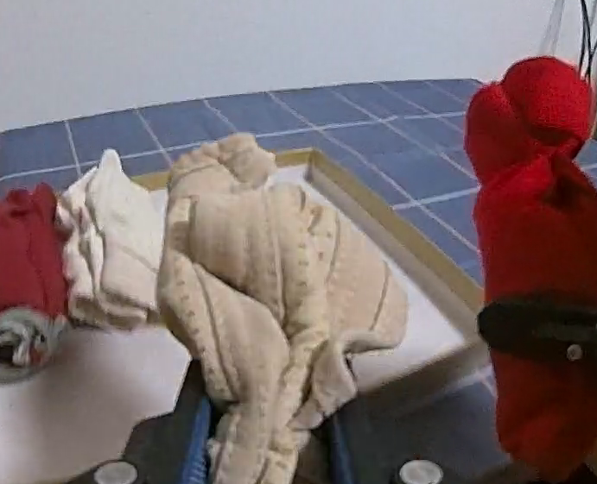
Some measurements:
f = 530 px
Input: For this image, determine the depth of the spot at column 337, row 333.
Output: About 0.114 m.
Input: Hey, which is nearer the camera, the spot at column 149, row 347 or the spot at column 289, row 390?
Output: The spot at column 289, row 390.
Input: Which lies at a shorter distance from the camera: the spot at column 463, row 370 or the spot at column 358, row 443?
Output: The spot at column 358, row 443.
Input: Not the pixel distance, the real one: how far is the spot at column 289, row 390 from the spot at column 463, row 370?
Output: About 0.258 m.
